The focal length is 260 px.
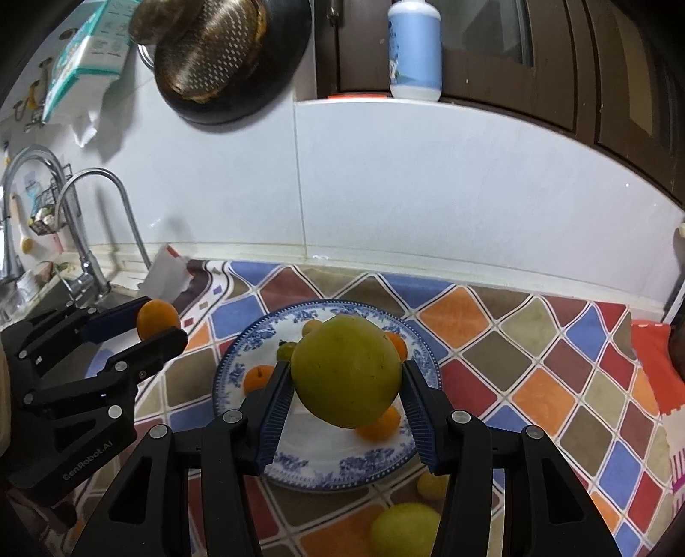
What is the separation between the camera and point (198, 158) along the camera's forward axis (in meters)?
0.291

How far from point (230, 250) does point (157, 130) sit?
240 mm

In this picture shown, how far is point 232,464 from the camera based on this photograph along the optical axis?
52 mm

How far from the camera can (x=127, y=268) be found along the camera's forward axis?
0.444m

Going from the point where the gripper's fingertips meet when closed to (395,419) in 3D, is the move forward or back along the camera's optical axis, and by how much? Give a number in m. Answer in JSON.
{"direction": "forward", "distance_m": 0.060}

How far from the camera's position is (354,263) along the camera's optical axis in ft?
1.098

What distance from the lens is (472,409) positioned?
212 mm

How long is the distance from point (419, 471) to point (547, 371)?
194 mm

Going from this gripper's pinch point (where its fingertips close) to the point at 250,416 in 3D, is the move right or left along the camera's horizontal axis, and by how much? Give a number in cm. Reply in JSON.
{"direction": "left", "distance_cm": 3.2}

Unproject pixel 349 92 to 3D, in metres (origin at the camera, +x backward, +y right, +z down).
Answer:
(-0.269, 0.004, -0.262)

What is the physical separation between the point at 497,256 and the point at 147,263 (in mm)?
482

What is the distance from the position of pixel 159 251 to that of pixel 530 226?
507 millimetres

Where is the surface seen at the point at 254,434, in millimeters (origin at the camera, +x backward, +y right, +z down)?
(-66, -27, 41)

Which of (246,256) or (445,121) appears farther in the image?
(246,256)

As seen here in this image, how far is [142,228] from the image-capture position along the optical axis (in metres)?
0.391

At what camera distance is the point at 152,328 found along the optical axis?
12.7cm

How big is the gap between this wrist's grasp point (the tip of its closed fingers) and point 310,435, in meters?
0.113

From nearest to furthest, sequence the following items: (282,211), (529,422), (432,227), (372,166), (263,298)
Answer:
(529,422) < (372,166) < (432,227) < (282,211) < (263,298)

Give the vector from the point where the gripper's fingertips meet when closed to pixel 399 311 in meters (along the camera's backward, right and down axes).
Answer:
(-0.191, 0.064, -0.016)

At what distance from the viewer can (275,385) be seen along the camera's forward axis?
0.090 m

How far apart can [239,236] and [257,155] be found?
0.416ft

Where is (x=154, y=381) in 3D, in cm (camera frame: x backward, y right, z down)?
(-23.4, -22.3, 10.1)

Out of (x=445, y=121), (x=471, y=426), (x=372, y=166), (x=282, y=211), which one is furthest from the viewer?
(x=282, y=211)

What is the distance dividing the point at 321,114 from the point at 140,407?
1.241 ft

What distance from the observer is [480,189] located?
0.251m

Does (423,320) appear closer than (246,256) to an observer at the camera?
Yes

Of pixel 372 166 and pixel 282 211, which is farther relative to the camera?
pixel 282 211
